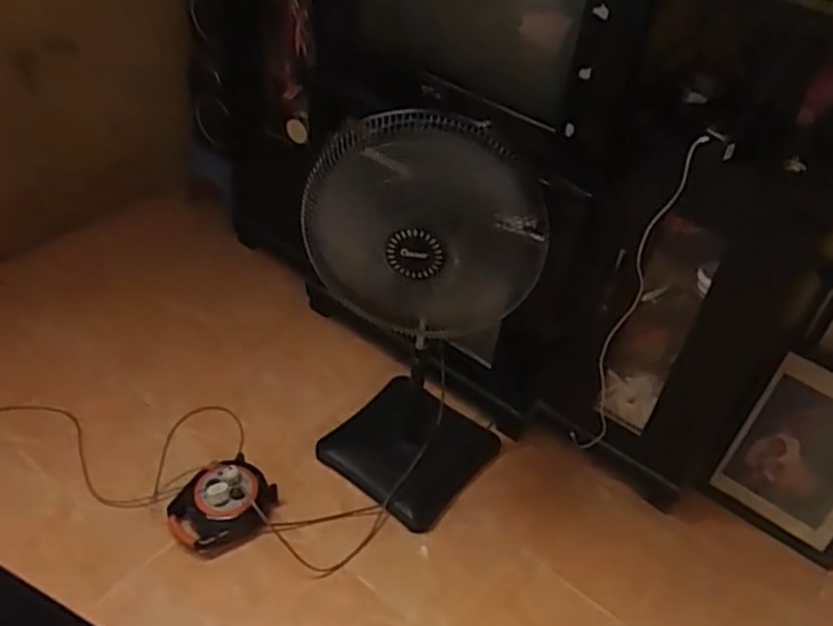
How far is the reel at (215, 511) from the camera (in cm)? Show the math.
Endpoints: (260, 470), (184, 546)
Real size ≈ 24.3 cm
Apparent size = √((260 - 184)² + (546 - 470)²) = 107 px
Focal length ≈ 750 px
Depth = focal length × real size / apparent size = 750 × 24.3 / 107 = 170.3 cm
